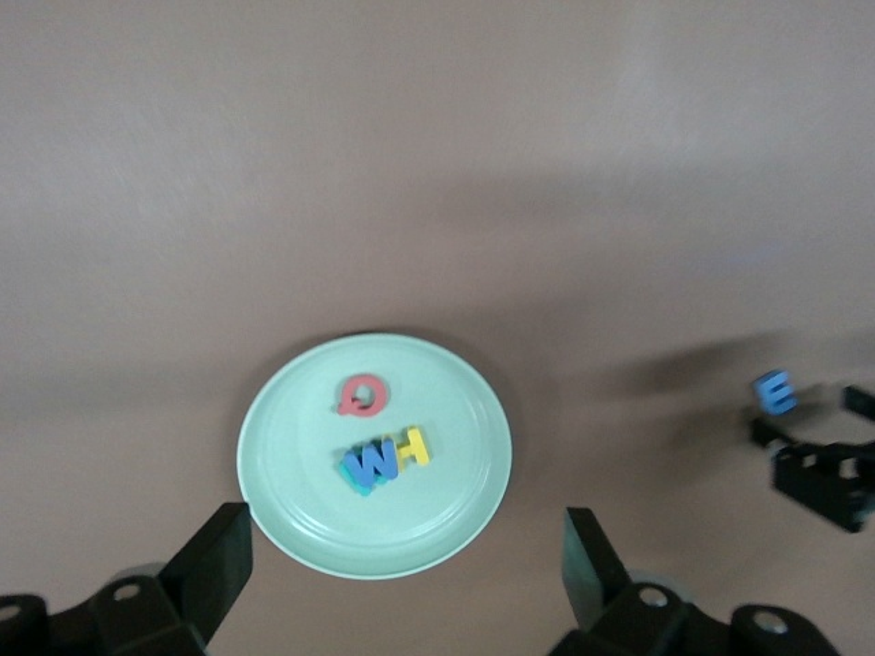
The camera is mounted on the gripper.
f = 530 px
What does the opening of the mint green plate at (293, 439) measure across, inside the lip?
19.1 centimetres
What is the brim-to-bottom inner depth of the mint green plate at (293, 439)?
2.4 centimetres
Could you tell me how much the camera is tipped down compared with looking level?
73°
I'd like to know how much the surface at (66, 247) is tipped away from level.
0°
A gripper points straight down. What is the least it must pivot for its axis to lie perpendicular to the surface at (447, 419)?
3°
